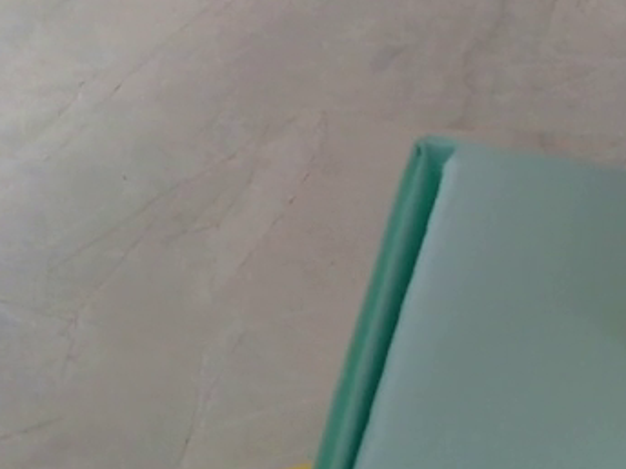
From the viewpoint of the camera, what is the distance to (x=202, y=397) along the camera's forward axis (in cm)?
16.1

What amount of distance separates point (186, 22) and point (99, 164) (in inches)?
2.29

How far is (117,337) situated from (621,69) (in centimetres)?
15.0

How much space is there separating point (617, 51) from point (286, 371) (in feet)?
0.424

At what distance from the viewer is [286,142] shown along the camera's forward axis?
0.197m

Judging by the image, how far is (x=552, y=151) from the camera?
7.11 inches

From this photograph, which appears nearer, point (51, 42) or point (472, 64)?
point (472, 64)

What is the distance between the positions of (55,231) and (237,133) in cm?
5.4

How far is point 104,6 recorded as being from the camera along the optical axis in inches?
9.50

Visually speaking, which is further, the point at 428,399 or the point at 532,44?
the point at 532,44

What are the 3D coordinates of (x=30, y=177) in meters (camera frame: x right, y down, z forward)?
(-0.077, -0.016, 0.204)

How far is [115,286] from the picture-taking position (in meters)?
0.180

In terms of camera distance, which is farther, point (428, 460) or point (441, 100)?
point (441, 100)

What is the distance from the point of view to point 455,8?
215 millimetres

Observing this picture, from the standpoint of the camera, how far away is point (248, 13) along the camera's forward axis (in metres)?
0.228

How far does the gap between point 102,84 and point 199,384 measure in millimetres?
104

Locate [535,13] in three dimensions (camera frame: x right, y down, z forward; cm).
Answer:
(6.7, -6.7, 20.9)

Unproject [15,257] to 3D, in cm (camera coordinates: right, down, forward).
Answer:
(-7.5, 0.6, 19.0)

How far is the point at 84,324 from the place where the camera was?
0.176 metres

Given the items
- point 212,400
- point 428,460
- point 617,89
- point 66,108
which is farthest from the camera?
point 66,108

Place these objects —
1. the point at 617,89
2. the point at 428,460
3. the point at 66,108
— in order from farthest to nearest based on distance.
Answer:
the point at 66,108
the point at 617,89
the point at 428,460

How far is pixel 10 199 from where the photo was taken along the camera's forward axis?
0.661ft

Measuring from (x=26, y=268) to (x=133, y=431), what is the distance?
5.6 cm
